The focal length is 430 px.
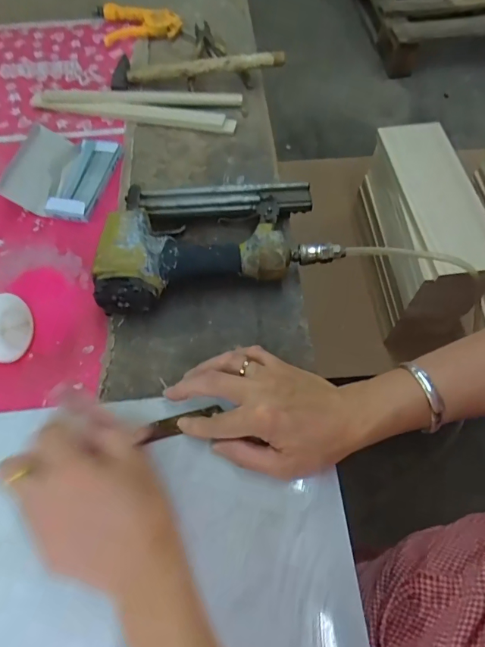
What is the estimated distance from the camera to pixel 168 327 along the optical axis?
44.7cm

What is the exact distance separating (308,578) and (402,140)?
60.8 centimetres

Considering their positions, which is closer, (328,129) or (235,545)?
(235,545)

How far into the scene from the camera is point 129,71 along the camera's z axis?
63.1cm

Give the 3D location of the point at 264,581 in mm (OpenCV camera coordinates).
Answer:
(17, 202, 334)

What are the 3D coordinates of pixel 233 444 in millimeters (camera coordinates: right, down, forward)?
(-8, 101, 357)

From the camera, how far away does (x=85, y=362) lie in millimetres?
435

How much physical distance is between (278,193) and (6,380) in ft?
1.154

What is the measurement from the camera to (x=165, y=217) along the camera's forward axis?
19.12 inches

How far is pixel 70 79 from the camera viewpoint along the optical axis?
644 mm

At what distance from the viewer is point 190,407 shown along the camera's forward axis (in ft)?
1.291

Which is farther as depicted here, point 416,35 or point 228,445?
point 416,35

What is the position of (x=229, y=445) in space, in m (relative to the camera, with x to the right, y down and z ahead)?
(-0.011, 0.102, 0.358)

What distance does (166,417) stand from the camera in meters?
0.388

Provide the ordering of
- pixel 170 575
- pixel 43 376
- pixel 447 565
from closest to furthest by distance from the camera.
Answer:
pixel 170 575, pixel 447 565, pixel 43 376

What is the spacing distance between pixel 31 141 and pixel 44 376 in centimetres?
32.4

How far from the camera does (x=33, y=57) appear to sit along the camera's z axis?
26.55 inches

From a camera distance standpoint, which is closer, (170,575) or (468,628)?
(170,575)

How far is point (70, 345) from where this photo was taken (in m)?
0.444

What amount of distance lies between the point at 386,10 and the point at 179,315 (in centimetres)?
193.7

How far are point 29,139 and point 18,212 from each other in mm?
104

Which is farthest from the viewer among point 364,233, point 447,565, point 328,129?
point 328,129

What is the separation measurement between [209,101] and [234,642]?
2.026ft
